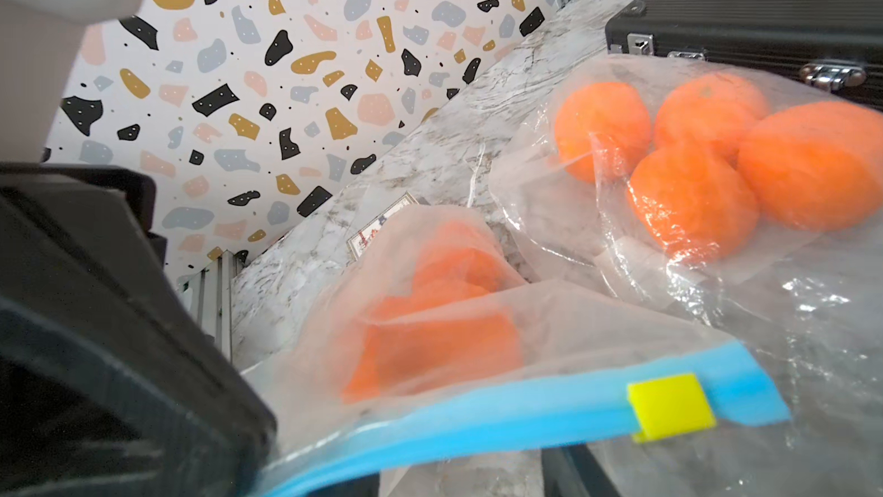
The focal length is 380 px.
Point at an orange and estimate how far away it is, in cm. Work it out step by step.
Location: (822, 154)
Endpoints: (809, 104), (834, 229)
Size in the image = sqrt((834 - 809)^2 + (229 - 104)^2) = 127 px
True size ≈ 6.7 cm
Distance from the camera = focal length * true size / size in the image = 380 * 6.7 / 127 = 20.0 cm
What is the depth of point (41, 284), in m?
0.068
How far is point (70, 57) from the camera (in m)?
0.102
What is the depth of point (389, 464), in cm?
7.0
